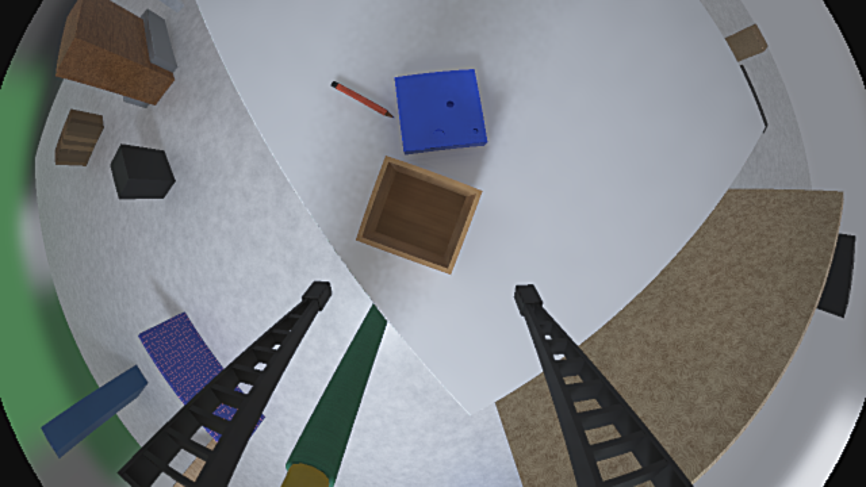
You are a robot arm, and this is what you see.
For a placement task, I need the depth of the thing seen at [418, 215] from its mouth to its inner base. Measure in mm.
63 mm.
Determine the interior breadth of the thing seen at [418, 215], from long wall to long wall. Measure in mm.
68 mm.
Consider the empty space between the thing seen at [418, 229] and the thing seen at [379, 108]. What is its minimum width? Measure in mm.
53 mm.
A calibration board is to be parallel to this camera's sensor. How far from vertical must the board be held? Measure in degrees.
83°.
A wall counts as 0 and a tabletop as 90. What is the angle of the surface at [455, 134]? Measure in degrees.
90°.
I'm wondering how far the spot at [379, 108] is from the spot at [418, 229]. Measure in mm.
139 mm.
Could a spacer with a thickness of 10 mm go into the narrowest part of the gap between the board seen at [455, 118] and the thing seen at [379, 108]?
No.
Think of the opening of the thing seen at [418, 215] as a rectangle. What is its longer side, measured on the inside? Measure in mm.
79 mm.
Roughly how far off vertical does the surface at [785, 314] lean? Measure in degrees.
0°.
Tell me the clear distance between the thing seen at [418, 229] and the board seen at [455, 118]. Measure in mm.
16 mm.
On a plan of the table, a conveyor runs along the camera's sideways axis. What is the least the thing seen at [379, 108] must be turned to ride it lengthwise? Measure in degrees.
34°.
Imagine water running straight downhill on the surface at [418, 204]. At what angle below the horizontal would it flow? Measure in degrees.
0°.
